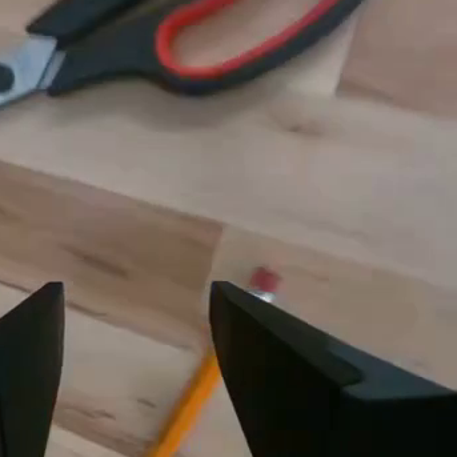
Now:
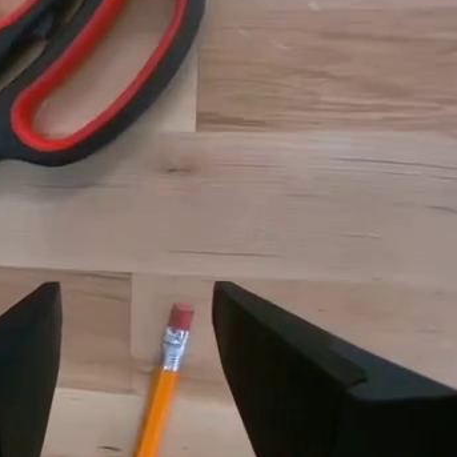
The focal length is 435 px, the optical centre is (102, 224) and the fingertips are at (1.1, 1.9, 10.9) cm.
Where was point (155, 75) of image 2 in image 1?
[308, 29]
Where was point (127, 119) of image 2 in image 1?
[267, 65]
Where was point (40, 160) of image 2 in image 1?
[170, 86]
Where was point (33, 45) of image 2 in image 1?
out of view
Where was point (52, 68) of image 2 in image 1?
out of view
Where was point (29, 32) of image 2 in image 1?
out of view
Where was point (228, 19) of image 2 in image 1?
out of view
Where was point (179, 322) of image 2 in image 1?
[263, 284]
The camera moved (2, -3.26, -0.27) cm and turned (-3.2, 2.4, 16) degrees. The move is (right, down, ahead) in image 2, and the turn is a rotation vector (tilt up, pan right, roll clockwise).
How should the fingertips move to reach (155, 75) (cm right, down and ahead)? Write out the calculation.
Same point in image 1: (308, 29)
Lens distortion: small
Corrected for the turn = (308, 29) rotated by (3.2, -2.4, -16) degrees = (227, -45)
Parallax in y = -45 - 75 = -120 px
Pixels from centre = -45 - 224 = -269 px
Depth = (focal length · move down - pixels from centre · move ahead) / parallax = (435 · (-3.26) - (-269) · (-0.27)) / (-120) = (-1418.1 - 72.63) / (-120) = -1490.73 / (-120) = 12.4 cm
Right of the camera = (x - centre x) · depth / focal length = (155 - 102) · 12.4 / 435 = 1.5 cm
Down from the camera = (y - centre y) · depth / focal length = (75 - 224) · 12.4 / 435 = -4.2 cm
Offset = (right, down, depth) - fingertips = (1.5, -4.2, 12.4) - (1.1, 1.9, 10.9) = (0.4, -6.1, 1.5) cm
Between the fingers? no
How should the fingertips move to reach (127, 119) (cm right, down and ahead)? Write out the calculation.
Same point in image 1: (267, 65)
Lens distortion: small
Corrected for the turn = (267, 65) rotated by (3.2, -2.4, -16) degrees = (197, 2)
Parallax in y = 2 - 119 = -117 px
Pixels from centre = 2 - 224 = -222 px
Depth = (focal length · move down - pixels from centre · move ahead) / parallax = (435 · (-3.26) - (-222) · (-0.27)) / (-117) = (-1418.1 - 59.94) / (-117) = -1478.04 / (-117) = 12.6 cm
Right of the camera = (x - centre x) · depth / focal length = (127 - 102) · 12.6 / 435 = 0.7 cm
Down from the camera = (y - centre y) · depth / focal length = (119 - 224) · 12.6 / 435 = -3.0 cm
Offset = (right, down, depth) - fingertips = (0.7, -3.0, 12.6) - (1.1, 1.9, 10.9) = (-0.4, -4.9, 1.7) cm
Between the fingers? no
